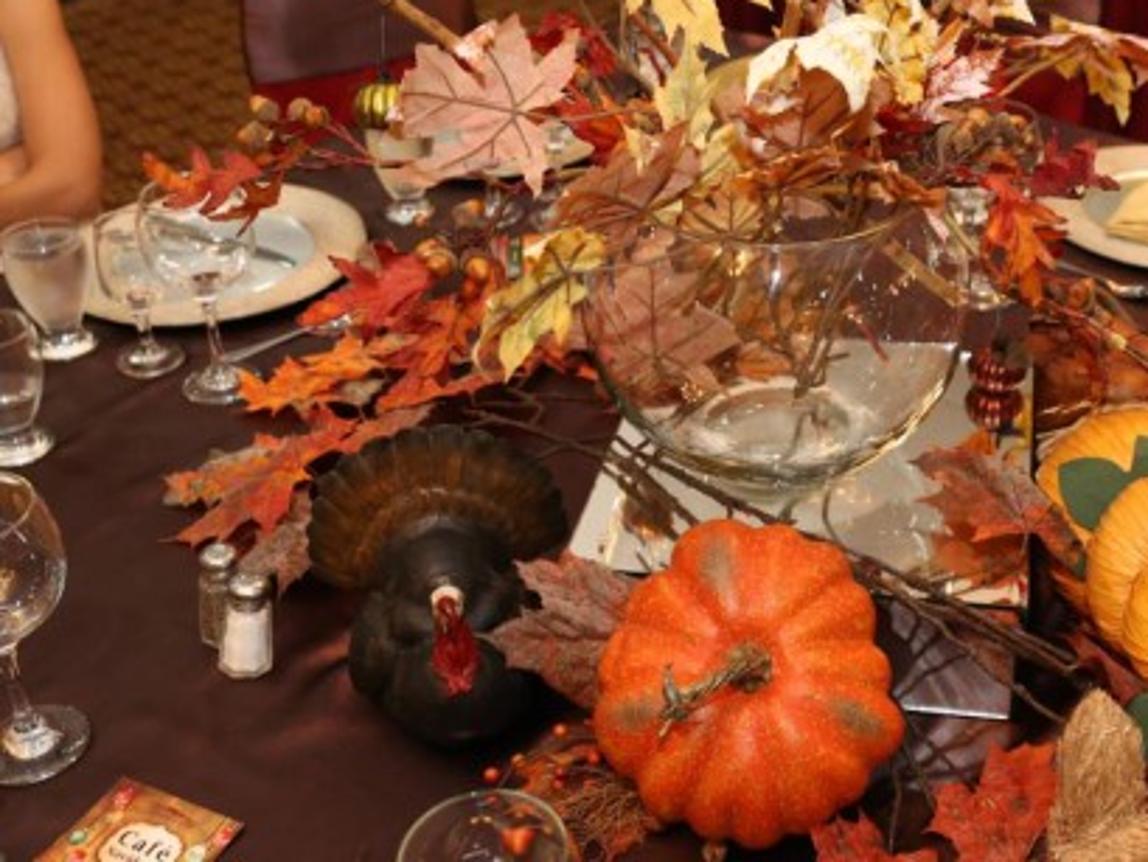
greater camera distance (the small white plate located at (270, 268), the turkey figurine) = The small white plate
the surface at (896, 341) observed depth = 1.9m
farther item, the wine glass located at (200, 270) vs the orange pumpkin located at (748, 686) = The wine glass
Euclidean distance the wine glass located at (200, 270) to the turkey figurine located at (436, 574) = 0.5m
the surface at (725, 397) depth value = 1.9m
